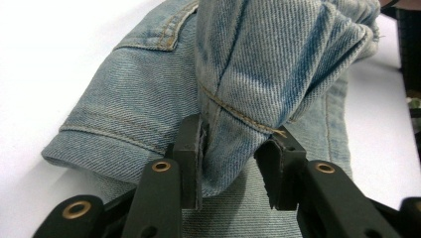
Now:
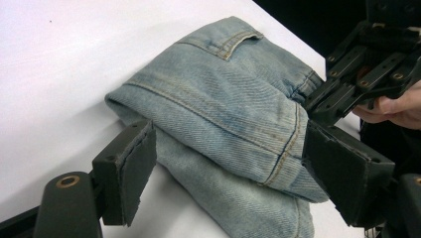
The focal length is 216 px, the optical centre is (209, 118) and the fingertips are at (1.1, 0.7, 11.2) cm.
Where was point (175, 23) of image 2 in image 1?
[122, 17]
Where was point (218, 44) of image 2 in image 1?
[158, 30]
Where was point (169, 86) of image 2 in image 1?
[107, 119]
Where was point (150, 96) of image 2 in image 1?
[85, 140]
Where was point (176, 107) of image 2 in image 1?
[120, 144]
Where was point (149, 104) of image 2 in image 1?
[85, 152]
